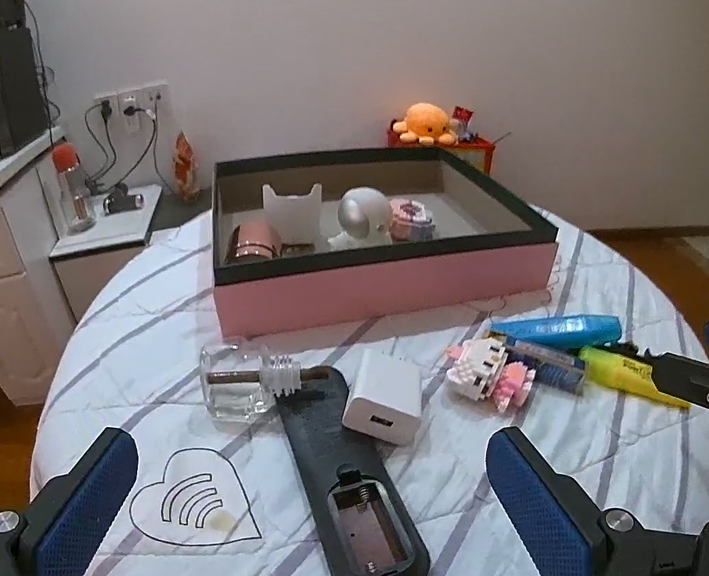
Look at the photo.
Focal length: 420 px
| distance the pink box @ (387,284) to the black remote control @ (353,496) | 160 millimetres |
| point-to-point distance the surface at (68,379)–the surface at (269,0) | 1281 millimetres |
| the black remote control @ (353,496) depth value | 186 millimetres |
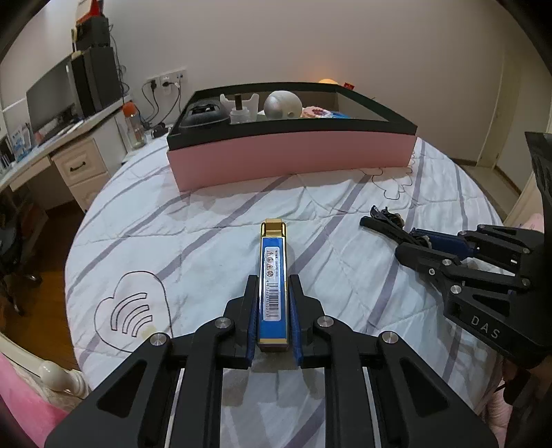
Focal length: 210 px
| distance the hair clip @ (381,217) to the white bottle @ (240,112) | 169 millimetres |
| point-to-point distance the surface at (423,221)–the striped quilt @ (207,241) | 191 millimetres |
| the hair clip @ (381,217) depth value | 156 millimetres |
